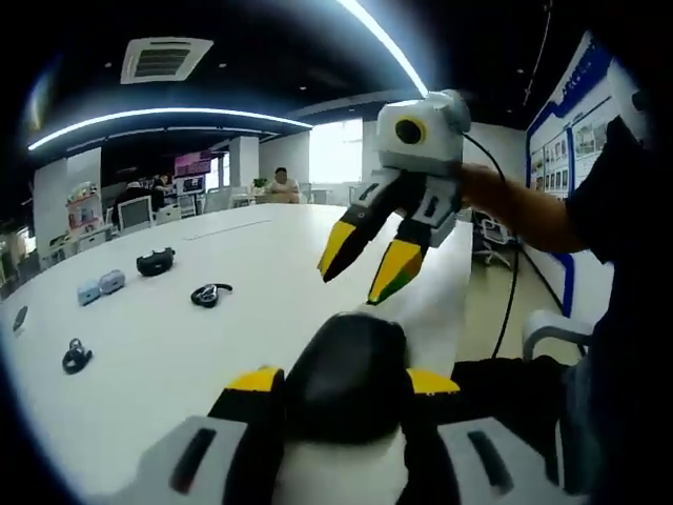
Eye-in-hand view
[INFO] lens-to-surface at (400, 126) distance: 15 cm.
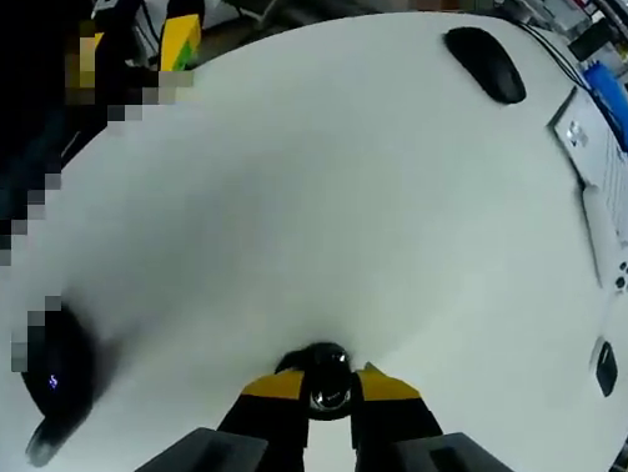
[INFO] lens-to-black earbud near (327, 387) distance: 11 cm.
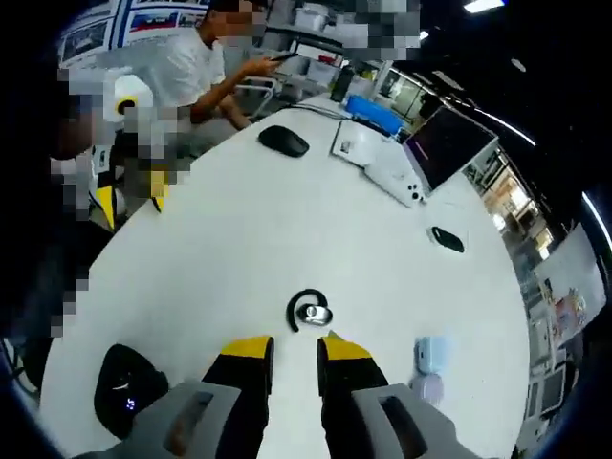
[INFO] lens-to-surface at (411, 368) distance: 18 cm.
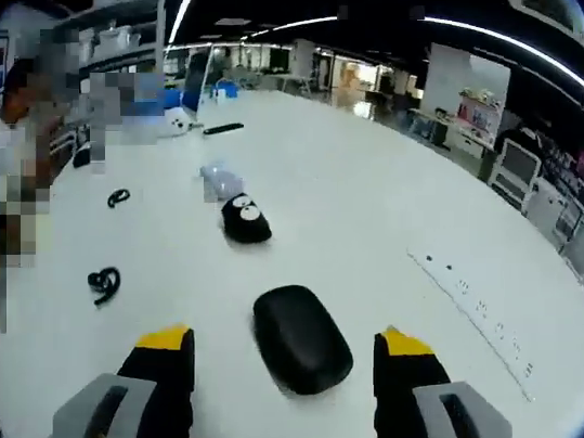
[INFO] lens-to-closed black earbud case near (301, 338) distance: 14 cm.
